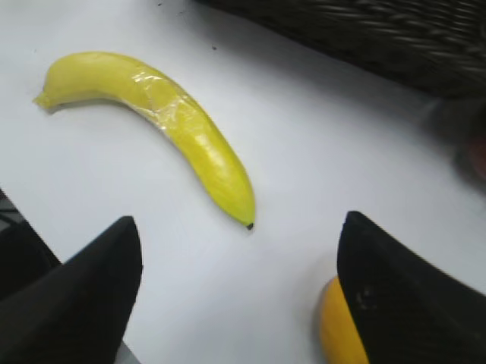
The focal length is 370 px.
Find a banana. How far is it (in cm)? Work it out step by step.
Pixel: (88, 75)
Edges: (54, 62), (247, 175)
Span in the image = √((247 − 54)² + (175 − 62)²) = 224 px
Actual span ≈ 15.4 cm
Depth = focal length × actual span ÷ span in the image = 370 × 15.4 ÷ 224 = 25.4 cm
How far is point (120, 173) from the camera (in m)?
0.27
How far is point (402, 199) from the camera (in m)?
0.27
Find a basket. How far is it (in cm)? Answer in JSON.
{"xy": [426, 45], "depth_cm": 20.1}
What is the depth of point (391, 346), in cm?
8.6
